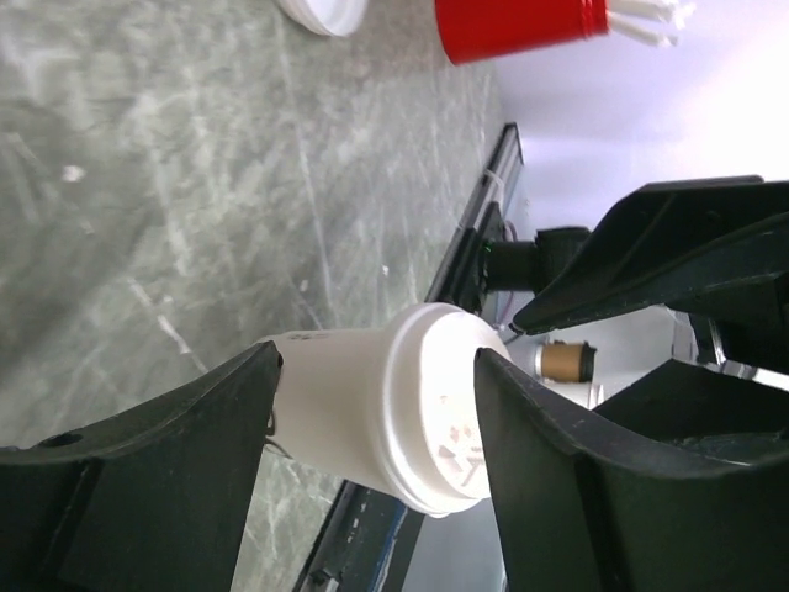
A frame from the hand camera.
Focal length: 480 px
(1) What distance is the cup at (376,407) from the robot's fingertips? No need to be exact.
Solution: Approximately 4 centimeters.
